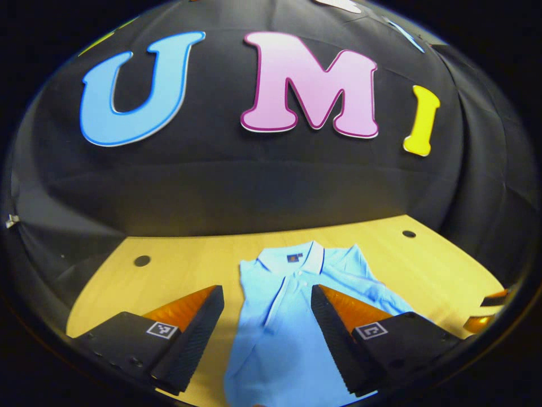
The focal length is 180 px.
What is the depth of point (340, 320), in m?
0.086
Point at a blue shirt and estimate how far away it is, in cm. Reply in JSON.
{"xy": [283, 343], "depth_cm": 19.7}
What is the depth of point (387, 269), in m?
0.351
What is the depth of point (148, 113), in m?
0.251
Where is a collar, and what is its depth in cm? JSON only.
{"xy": [272, 256], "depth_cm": 42.5}
